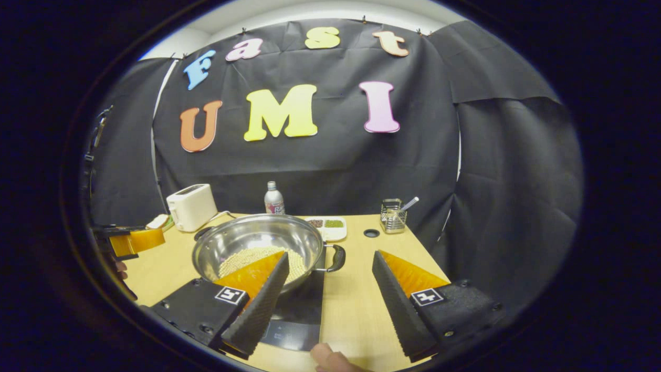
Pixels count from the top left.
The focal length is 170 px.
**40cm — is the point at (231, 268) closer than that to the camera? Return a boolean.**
true

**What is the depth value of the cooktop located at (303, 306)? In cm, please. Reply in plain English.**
About 22.1cm.

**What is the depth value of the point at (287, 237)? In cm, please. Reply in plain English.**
Close to 38.2cm.

